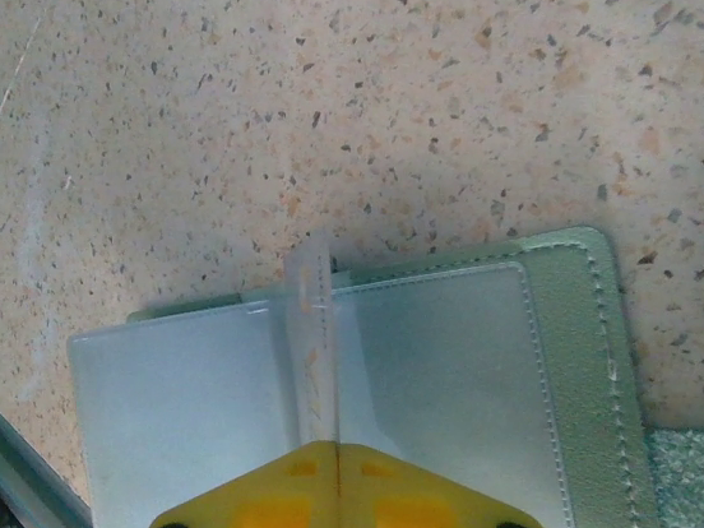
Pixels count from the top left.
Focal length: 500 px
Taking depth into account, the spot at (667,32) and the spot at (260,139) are 3.9in apart.
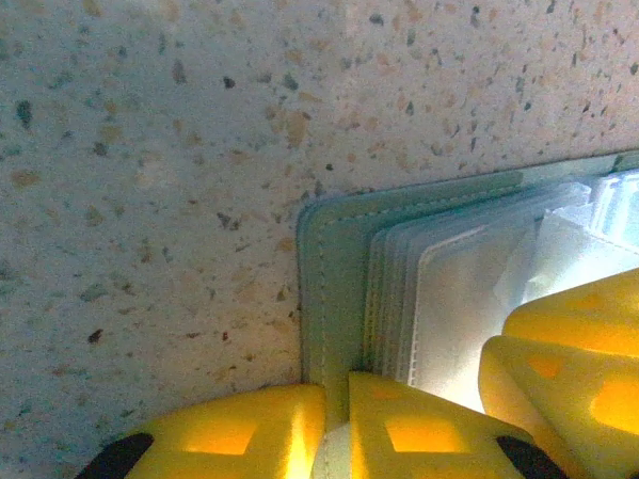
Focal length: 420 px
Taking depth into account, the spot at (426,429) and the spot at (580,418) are 0.9in apart.
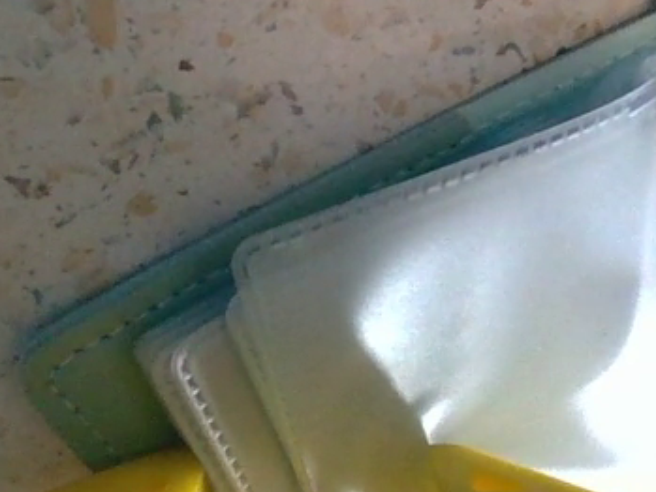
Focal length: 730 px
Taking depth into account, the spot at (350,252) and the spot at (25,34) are 1.5in apart.
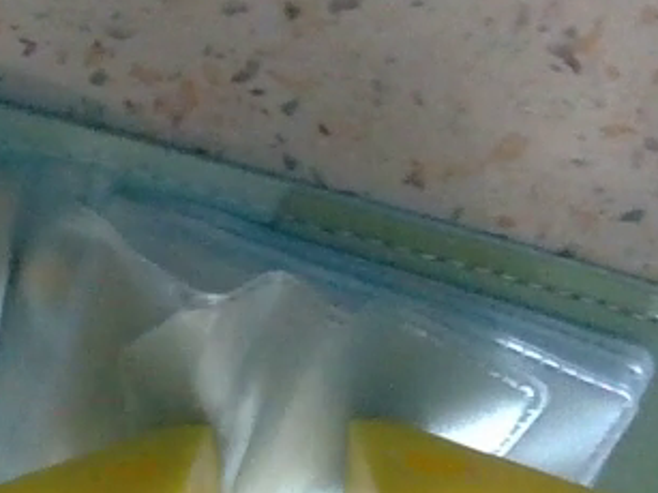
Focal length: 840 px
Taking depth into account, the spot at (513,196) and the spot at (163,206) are 1.4in apart.
